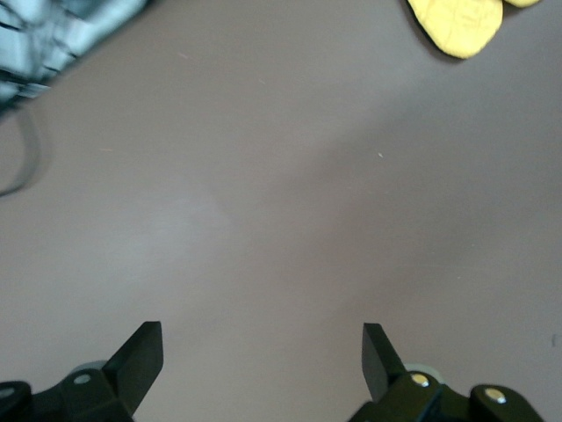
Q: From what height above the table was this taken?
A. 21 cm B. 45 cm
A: B
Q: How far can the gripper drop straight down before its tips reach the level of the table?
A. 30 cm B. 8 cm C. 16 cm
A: A
